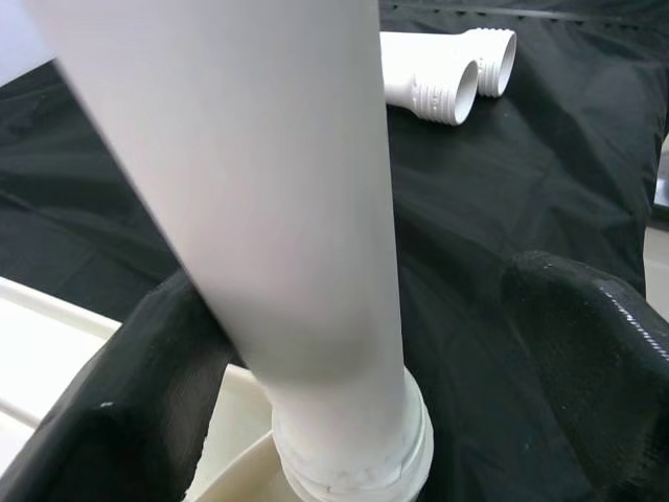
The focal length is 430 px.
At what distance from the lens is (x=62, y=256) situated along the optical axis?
292mm

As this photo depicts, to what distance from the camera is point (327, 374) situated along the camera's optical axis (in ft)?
0.270

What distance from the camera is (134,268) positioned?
0.275m

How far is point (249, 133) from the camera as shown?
0.055m

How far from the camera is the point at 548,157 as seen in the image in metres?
0.311

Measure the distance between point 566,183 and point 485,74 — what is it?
12.0cm

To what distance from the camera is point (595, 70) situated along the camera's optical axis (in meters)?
0.382

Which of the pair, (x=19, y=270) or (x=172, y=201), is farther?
(x=19, y=270)

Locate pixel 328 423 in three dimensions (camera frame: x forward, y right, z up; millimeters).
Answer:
(95, -2, -38)

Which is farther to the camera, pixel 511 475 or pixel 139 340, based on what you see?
pixel 511 475

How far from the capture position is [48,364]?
0.778 feet

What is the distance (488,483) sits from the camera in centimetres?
17.0

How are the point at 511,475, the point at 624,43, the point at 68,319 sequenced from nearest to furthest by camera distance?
the point at 511,475 < the point at 68,319 < the point at 624,43

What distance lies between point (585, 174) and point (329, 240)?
0.291 meters

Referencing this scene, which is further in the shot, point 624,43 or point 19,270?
point 624,43

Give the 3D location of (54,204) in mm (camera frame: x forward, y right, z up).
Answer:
(337, -225, 38)

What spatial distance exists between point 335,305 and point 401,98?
306 millimetres

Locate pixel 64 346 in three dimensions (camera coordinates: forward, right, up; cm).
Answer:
(24.3, -15.7, -5.4)

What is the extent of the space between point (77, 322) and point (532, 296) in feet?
0.848

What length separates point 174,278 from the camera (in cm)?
7.5

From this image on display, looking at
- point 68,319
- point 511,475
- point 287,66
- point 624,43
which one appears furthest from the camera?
point 624,43

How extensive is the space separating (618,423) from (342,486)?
0.072 meters

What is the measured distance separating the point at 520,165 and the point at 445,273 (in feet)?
0.386
